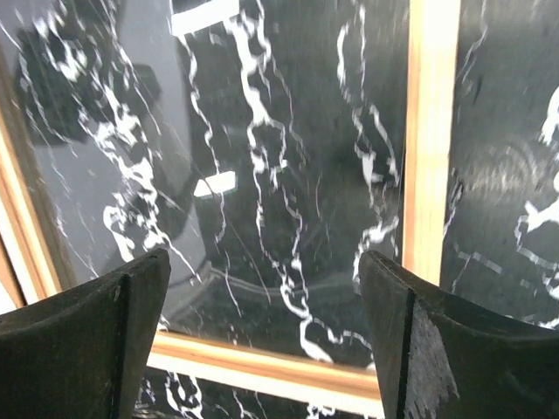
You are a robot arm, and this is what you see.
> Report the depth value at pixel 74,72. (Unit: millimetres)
Approx. 252 millimetres
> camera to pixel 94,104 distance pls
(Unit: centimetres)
Approx. 25.5 centimetres
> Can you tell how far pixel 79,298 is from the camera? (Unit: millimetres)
Approx. 92 millimetres
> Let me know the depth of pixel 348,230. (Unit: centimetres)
Approx. 22.5 centimetres
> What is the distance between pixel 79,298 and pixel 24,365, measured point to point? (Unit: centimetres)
Approx. 2.9 centimetres
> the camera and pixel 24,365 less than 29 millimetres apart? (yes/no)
No
